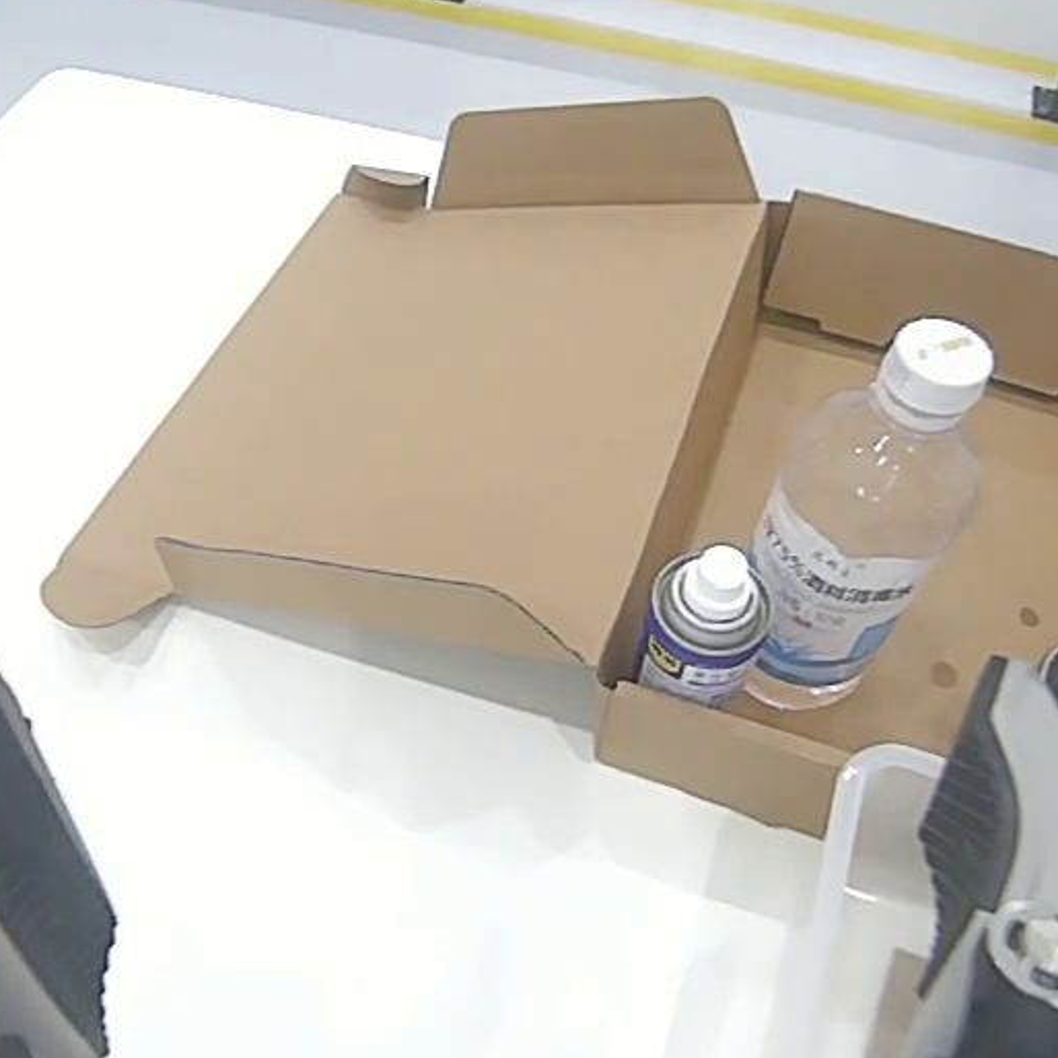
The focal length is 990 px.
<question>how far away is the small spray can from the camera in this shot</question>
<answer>34.3cm</answer>
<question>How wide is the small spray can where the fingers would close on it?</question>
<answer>4.1cm</answer>
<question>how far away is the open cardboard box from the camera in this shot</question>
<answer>49.6cm</answer>
